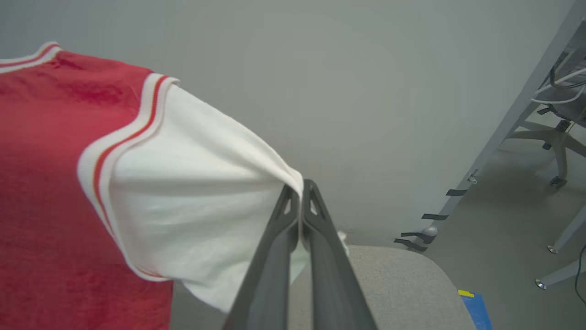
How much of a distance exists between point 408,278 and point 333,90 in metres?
0.360

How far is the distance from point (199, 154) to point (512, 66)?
0.540 m

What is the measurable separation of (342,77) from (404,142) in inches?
7.86

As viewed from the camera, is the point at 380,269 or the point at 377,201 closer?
the point at 380,269

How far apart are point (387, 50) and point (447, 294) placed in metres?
0.452

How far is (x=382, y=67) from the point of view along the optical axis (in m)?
0.377

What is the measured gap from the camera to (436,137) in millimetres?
458

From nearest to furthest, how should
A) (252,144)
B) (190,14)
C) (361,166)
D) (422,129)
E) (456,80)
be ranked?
1. (252,144)
2. (190,14)
3. (456,80)
4. (422,129)
5. (361,166)

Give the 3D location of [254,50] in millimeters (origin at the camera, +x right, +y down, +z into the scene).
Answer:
(-60, -184, 360)

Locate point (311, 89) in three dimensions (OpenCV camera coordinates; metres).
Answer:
(0.034, -0.129, 0.391)

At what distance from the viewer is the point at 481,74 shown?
15.24 inches

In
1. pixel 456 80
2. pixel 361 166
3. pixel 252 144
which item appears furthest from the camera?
pixel 361 166

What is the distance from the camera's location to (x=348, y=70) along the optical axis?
1.242 ft

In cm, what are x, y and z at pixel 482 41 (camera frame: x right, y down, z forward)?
(31.6, -20.3, 35.8)

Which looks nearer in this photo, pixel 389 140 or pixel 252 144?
pixel 252 144

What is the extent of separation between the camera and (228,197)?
0.131 metres

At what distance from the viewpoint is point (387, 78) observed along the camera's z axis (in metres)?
0.384

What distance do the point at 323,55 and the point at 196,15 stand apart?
0.205 meters

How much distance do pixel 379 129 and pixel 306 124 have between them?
143 mm

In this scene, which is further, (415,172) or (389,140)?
(415,172)

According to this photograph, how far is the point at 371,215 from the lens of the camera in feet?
2.004

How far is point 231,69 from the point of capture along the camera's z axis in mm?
378

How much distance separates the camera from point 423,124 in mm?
438
